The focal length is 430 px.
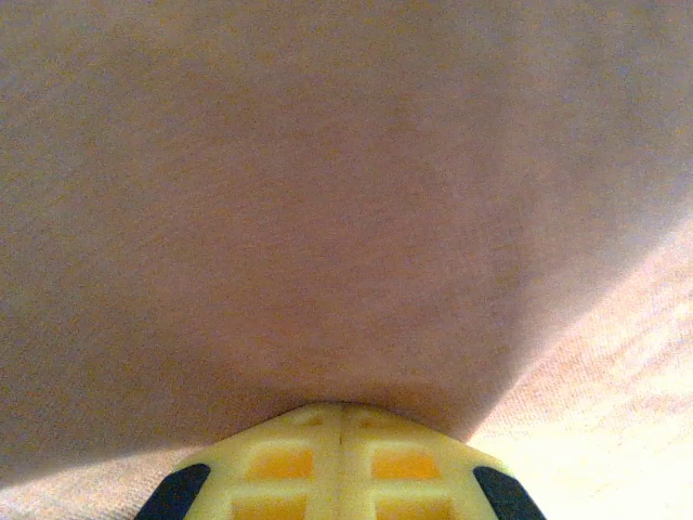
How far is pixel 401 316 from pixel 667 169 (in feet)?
0.209

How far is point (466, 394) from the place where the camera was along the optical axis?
92mm

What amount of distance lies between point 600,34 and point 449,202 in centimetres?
3.6

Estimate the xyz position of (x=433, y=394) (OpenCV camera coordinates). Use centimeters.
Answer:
(2.0, 2.8, 9.1)

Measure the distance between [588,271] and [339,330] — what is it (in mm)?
55

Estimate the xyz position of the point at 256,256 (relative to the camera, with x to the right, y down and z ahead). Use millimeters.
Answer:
(-15, -1, 75)

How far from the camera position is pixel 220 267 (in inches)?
2.92

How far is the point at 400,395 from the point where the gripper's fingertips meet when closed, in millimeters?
14

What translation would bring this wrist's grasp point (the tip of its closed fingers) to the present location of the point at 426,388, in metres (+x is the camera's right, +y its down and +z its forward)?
(0.018, -0.008, -0.004)

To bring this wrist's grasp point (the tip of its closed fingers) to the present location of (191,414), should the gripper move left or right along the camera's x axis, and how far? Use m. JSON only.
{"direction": "left", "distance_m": 0.032}

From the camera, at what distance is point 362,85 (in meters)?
0.064

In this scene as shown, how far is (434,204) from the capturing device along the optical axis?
7.8cm

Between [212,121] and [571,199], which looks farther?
[571,199]

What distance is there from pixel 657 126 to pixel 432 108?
49 millimetres

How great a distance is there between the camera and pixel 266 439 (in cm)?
7.2

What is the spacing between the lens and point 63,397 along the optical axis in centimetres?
8.0

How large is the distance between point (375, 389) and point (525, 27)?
2.77 inches

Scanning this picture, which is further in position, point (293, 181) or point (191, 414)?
point (191, 414)

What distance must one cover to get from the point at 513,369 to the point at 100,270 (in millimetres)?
83

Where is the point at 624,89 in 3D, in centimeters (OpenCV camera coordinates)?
(5.1, -3.1, 7.5)

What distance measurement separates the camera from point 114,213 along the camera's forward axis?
0.065m

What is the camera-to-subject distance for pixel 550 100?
0.073 meters

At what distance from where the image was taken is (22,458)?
8.5 cm

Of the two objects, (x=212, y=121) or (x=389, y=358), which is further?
(x=389, y=358)
